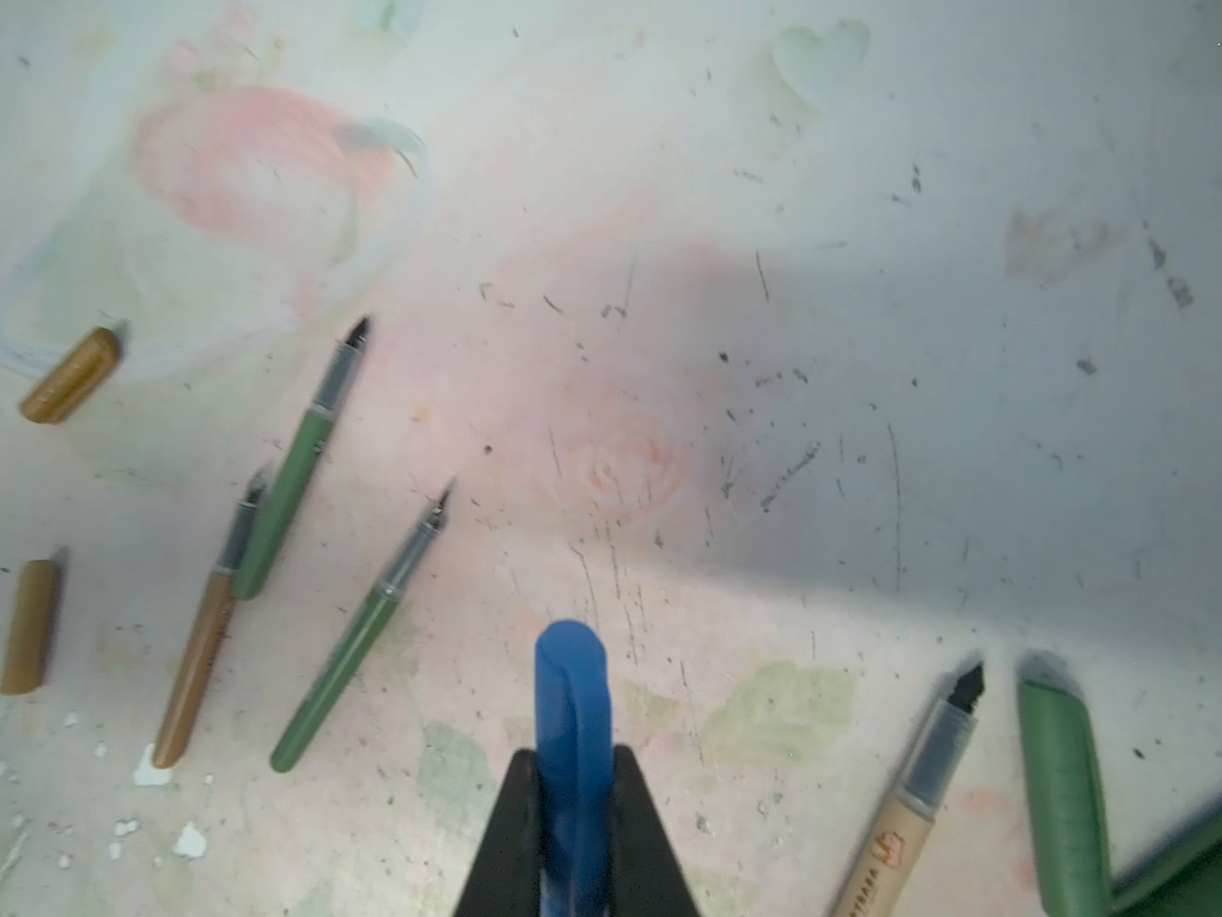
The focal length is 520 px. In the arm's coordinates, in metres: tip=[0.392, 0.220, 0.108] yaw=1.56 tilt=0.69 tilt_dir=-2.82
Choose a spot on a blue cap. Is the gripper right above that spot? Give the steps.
Blue cap: at (570, 698)
Where the gripper would land: (564, 770)
Gap right in the picture ≈ 0.005 m
Gap up in the picture ≈ 0.015 m
Picture right, in the arm's axes = (cos(yaw), sin(yaw)) = (cos(1.56), sin(1.56)) = (0.011, 1.000)
Picture up, in the arm's axes = (-sin(yaw), cos(yaw)) = (-1.000, 0.011)
Move = gap right × picture right + gap up × picture up = 0.005 × (0.011, 1.000) + 0.015 × (-1.000, 0.011) = (-0.015, 0.005) m
Target = tip + move = (0.392, 0.220) + (-0.015, 0.005) = (0.377, 0.225) m
Distance to move = √((-0.015)² + 0.005²) = 0.016 m
Lined up (within 0.02 m)? 0.016 < 0.02, so yes
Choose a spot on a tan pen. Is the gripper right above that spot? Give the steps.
Tan pen: at (918, 785)
Where the gripper would land: (564, 770)
Gap right in the picture ≈ 0.083 m
Gap up in the picture ≈ -0.022 m
Picture right, in the arm's axes = (cos(yaw), sin(yaw)) = (cos(1.56), sin(1.56)) = (0.011, 1.000)
Picture up, in the arm's axes = (-sin(yaw), cos(yaw)) = (-1.000, 0.011)
Move = gap right × picture right + gap up × picture up = 0.083 × (0.011, 1.000) + (-0.022) × (-1.000, 0.011) = (0.023, 0.083) m
Target = tip + move = (0.392, 0.220) + (0.023, 0.083) = (0.415, 0.303) m
Distance to move = √(0.023² + 0.083²) = 0.086 m
Lined up (within 0.02 m)? 0.086 ≥ 0.02, so no
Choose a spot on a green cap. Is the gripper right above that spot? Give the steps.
Green cap: at (1059, 795)
Where the gripper would land: (564, 770)
Gap right in the picture ≈ 0.117 m
Gap up in the picture ≈ -0.021 m
Picture right, in the arm's axes = (cos(yaw), sin(yaw)) = (cos(1.56), sin(1.56)) = (0.011, 1.000)
Picture up, in the arm's axes = (-sin(yaw), cos(yaw)) = (-1.000, 0.011)
Move = gap right × picture right + gap up × picture up = 0.117 × (0.011, 1.000) + (-0.021) × (-1.000, 0.011) = (0.022, 0.117) m
Target = tip + move = (0.392, 0.220) + (0.022, 0.117) = (0.414, 0.337) m
Distance to move = √(0.022² + 0.117²) = 0.119 m
Lined up (within 0.02 m)? 0.119 ≥ 0.02, so no
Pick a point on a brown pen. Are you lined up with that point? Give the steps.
Brown pen: at (202, 659)
Where the gripper would land: (564, 770)
Gap right in the picture ≈ -0.179 m
Gap up in the picture ≈ 0.001 m
Picture right, in the arm's axes = (cos(yaw), sin(yaw)) = (cos(1.56), sin(1.56)) = (0.011, 1.000)
Picture up, in the arm's axes = (-sin(yaw), cos(yaw)) = (-1.000, 0.011)
Move = gap right × picture right + gap up × picture up = -0.179 × (0.011, 1.000) + 0.001 × (-1.000, 0.011) = (-0.003, -0.179) m
Target = tip + move = (0.392, 0.220) + (-0.003, -0.179) = (0.389, 0.041) m
Distance to move = √((-0.003)² + (-0.179)²) = 0.179 m
Lined up (within 0.02 m)? 0.179 ≥ 0.02, so no
